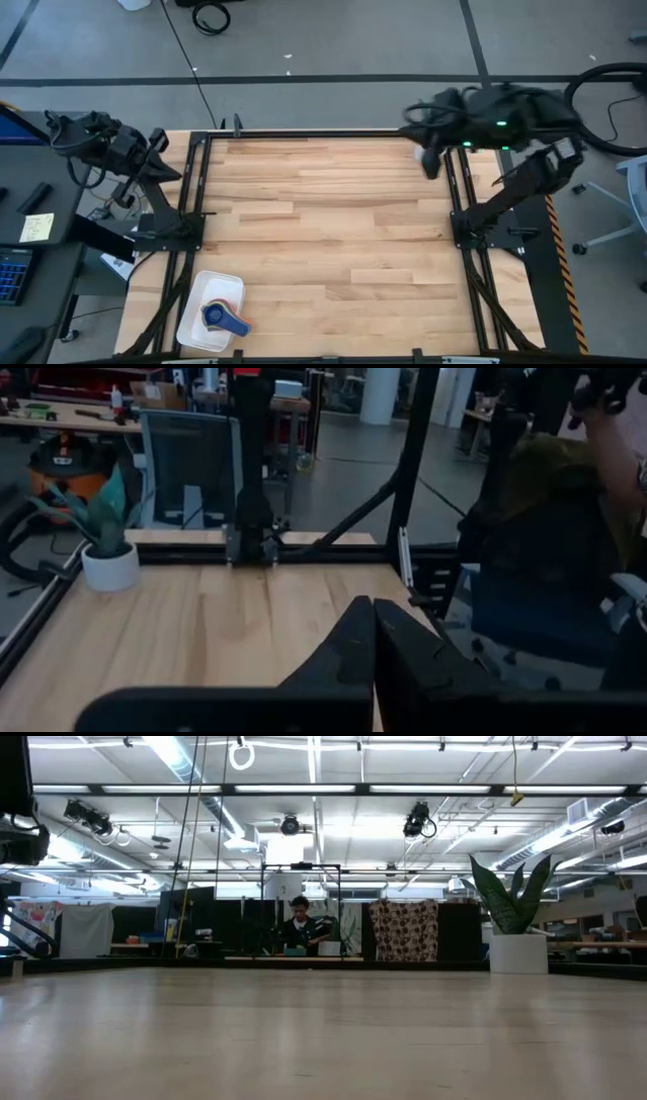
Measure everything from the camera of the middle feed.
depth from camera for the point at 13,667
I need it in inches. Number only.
23.1
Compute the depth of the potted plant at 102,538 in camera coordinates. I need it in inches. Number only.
28.2
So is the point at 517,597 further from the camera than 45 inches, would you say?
yes
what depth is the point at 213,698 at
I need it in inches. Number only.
1.4
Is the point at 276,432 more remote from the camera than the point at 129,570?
yes
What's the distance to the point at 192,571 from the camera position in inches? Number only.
34.5
